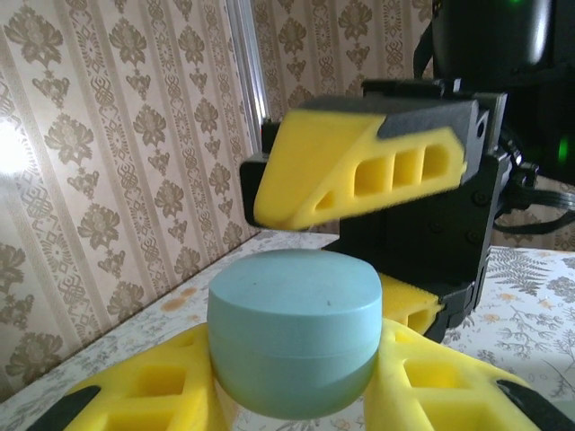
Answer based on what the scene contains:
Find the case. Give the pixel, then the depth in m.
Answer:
[295, 346], 0.062 m

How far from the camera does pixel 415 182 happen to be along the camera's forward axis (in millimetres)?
102

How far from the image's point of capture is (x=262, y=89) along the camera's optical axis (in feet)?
2.686

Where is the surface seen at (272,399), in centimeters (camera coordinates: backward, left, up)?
(-6.4, 0.3, -3.4)

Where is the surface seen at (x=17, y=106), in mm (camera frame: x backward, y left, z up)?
(-449, 354, 142)

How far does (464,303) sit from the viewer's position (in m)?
0.139

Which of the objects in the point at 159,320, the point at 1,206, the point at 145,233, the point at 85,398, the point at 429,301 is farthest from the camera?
the point at 145,233

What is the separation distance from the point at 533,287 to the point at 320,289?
1.774 ft

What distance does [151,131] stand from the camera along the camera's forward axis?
61.9 centimetres

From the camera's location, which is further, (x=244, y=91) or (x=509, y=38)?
(x=244, y=91)

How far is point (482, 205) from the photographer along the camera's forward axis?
0.429 ft

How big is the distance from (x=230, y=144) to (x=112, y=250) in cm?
35.2

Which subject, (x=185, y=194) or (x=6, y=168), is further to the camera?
(x=185, y=194)

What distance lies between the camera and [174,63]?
0.654m

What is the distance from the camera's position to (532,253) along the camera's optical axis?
1.881ft

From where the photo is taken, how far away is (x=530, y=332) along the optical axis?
40.7 cm

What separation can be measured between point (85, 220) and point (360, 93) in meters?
0.551

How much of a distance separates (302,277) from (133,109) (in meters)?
0.610
